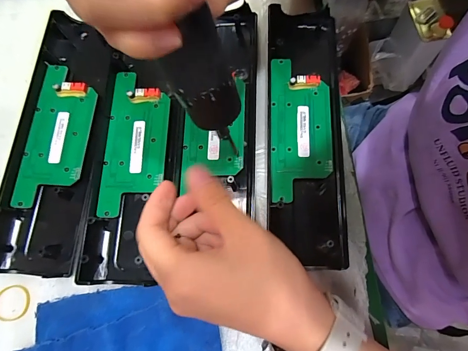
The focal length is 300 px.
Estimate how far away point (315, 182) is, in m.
0.264
